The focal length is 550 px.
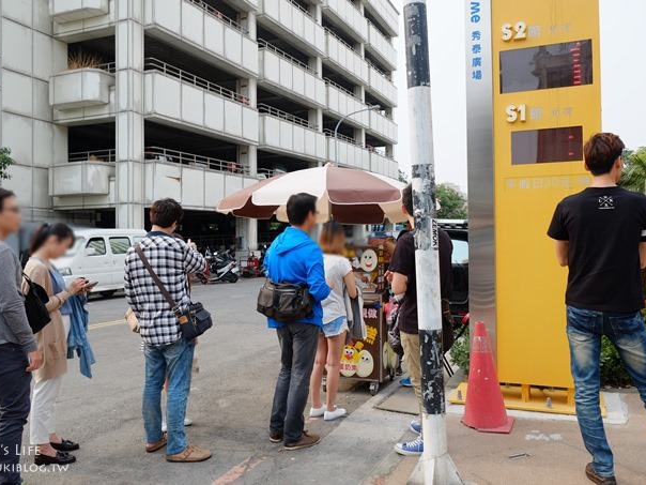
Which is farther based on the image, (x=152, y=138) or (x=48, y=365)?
(x=152, y=138)

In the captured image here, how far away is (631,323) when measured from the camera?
3232 millimetres

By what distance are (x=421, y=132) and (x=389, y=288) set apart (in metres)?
3.03

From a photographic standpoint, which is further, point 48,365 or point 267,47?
point 267,47

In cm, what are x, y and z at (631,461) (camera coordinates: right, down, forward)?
(202, 144, 364)

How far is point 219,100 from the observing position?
22702 millimetres

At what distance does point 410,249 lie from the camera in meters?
4.00

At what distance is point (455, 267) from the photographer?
9026 millimetres

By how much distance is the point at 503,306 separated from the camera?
4933 millimetres

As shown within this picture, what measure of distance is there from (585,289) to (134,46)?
62.8ft

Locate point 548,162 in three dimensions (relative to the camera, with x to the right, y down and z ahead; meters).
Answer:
(1.94, -0.69, 4.78)

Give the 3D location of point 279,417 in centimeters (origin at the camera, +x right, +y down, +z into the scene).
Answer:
(-34, 138, 436)

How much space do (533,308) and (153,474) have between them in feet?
10.9

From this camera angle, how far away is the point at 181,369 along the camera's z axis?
4016mm

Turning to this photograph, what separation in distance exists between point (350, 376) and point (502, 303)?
180 centimetres

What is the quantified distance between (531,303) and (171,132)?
1972 cm

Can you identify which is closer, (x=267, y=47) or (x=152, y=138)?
(x=152, y=138)

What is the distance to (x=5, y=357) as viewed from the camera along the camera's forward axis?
311cm

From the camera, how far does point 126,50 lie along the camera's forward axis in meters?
18.9

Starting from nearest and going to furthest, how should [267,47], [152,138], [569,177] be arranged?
1. [569,177]
2. [152,138]
3. [267,47]

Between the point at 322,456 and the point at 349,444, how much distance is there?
304mm

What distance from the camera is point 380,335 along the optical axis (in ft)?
18.8

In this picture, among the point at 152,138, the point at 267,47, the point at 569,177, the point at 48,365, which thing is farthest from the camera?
the point at 267,47
